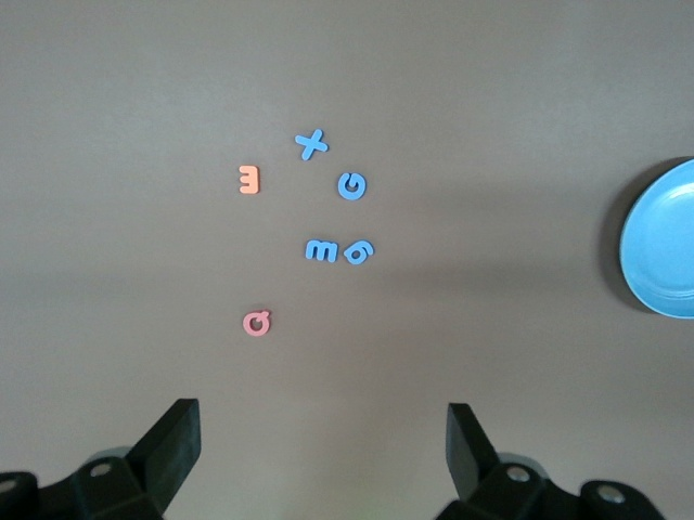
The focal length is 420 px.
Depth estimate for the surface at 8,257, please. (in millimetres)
524 millimetres
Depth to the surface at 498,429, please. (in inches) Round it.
23 inches
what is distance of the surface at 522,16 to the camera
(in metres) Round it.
0.46 metres
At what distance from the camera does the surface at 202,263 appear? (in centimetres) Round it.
53 centimetres
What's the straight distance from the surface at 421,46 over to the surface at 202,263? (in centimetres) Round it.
37 centimetres
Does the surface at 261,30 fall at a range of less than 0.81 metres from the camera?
yes
